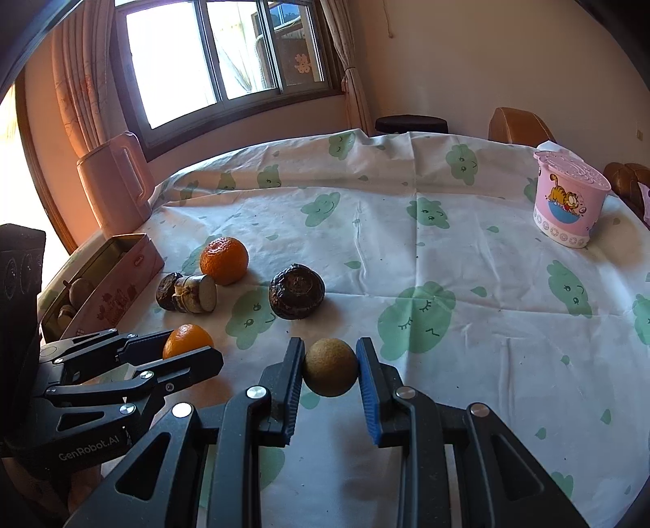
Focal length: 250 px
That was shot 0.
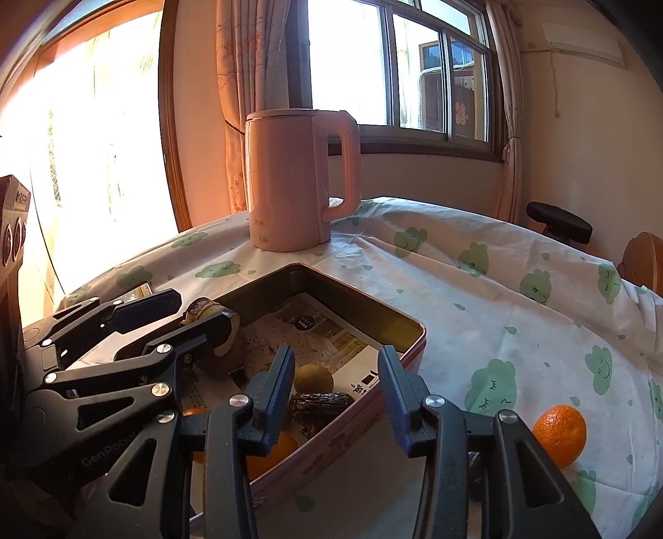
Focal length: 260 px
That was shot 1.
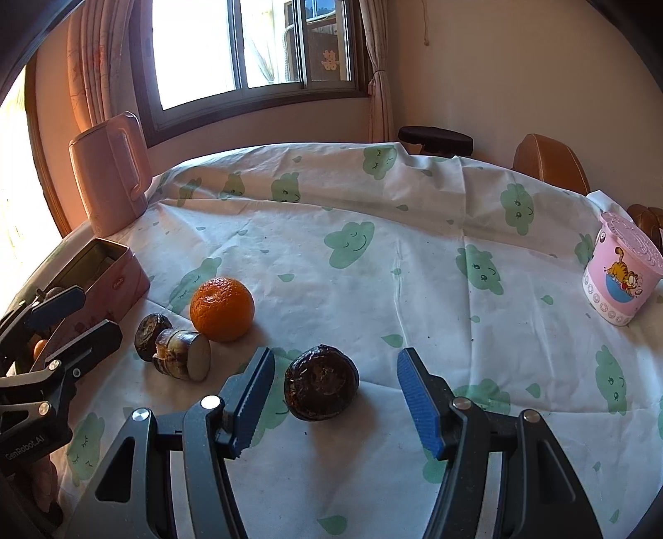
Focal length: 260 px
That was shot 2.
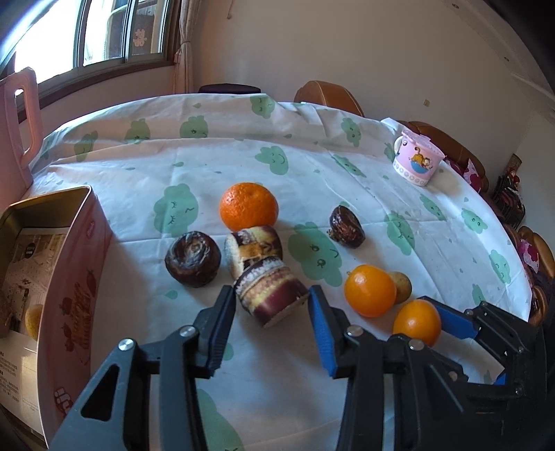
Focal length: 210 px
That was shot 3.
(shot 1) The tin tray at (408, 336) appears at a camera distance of 17.9 cm.
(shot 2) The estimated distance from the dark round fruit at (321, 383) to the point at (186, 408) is 9.2 cm.
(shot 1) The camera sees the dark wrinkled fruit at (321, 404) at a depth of 13.2 cm.
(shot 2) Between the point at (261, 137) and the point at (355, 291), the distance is 142.9 cm.
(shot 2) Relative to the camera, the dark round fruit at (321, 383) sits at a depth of 11.9 cm.
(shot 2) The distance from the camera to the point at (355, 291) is 19.2 cm.
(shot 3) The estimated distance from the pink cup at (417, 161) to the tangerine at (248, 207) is 34.9 cm.
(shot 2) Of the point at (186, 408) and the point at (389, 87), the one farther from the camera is the point at (389, 87).
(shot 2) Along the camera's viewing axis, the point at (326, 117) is 153.7 cm out.
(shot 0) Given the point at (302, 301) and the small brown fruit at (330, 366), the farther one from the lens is the point at (302, 301).
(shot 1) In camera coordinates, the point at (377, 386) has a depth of 12.8 cm.
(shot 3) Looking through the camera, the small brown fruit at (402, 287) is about 13.6 cm away.
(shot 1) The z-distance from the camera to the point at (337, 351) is 20.8 cm.
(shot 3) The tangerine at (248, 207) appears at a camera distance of 15.3 cm.
